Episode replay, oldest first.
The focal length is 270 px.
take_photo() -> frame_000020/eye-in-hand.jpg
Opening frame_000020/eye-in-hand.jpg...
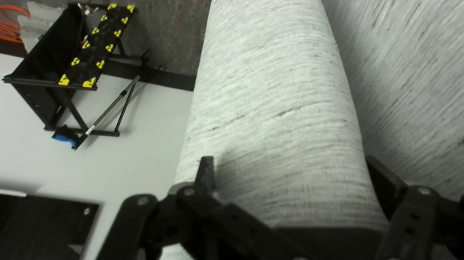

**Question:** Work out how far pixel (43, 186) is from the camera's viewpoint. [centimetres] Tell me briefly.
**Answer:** Somewhere near 130 cm.

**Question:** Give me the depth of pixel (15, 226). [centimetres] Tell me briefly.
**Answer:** Maybe 123 cm.

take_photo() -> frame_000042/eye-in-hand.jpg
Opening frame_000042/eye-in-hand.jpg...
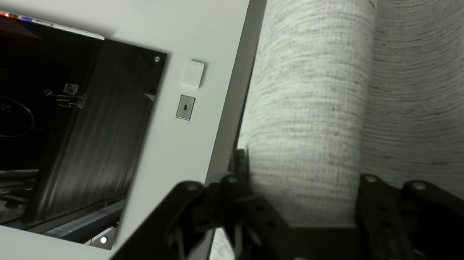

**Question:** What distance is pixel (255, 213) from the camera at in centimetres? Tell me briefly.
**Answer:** Roughly 9 cm from the viewpoint.

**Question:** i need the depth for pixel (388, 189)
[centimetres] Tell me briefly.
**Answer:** I'd estimate 12 cm.

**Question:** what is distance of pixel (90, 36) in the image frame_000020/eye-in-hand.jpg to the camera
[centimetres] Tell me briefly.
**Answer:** Depth: 133 cm.

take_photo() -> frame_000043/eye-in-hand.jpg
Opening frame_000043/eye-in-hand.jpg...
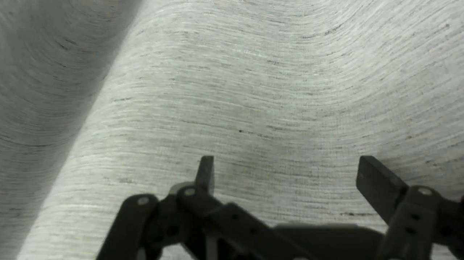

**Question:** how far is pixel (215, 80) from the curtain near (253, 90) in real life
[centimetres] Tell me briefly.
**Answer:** Best guess: 3 cm.

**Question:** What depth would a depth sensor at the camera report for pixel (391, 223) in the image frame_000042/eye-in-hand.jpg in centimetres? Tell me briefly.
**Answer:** The depth is 9 cm.

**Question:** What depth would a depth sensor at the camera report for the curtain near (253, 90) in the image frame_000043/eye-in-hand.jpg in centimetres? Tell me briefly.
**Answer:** 20 cm.

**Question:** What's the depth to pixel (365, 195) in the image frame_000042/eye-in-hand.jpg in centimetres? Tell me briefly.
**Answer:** Close to 11 cm.

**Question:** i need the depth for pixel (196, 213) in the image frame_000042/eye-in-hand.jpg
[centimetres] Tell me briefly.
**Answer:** That's 11 cm.

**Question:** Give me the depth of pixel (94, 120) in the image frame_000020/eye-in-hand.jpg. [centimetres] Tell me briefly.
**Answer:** That's 148 cm.

